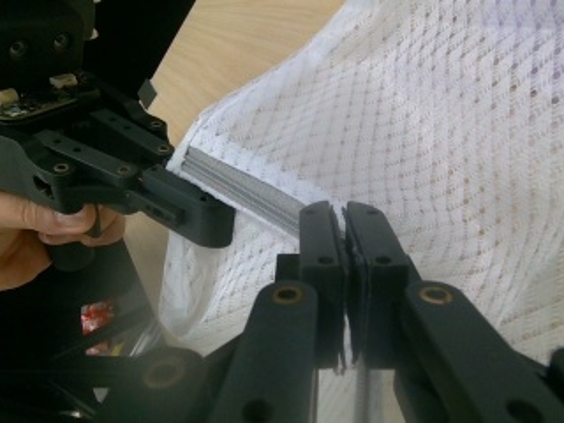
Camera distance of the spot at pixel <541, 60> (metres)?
0.127 metres
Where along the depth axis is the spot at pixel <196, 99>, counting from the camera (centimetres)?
33.7 centimetres
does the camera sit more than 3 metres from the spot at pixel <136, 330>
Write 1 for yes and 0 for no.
0
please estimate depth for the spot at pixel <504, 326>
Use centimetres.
12.0 centimetres
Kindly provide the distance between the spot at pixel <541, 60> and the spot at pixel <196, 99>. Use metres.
0.270 metres
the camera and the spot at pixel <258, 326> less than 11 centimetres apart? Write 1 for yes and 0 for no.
1
